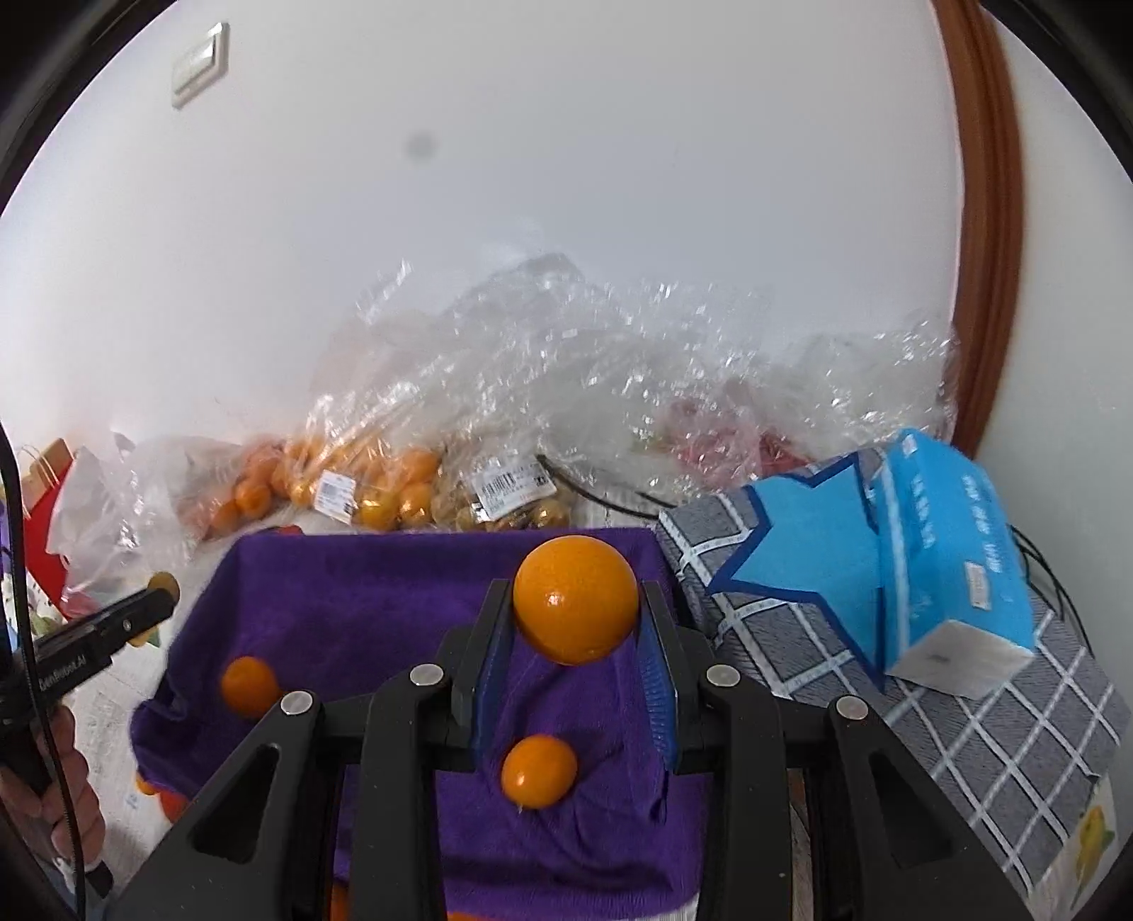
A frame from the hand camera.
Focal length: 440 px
### Give me the direct distance from the blue tissue pack at (934, 503) to the purple towel at (340, 612). I need it in cm.
About 37.5 centimeters

### Looking at the picture, what's the actual width of the orange at (576, 589) in cm?
About 3.1 centimeters

### Which has more distance from the camera: the blue tissue pack at (934, 503) or the orange at (576, 589)?
The blue tissue pack

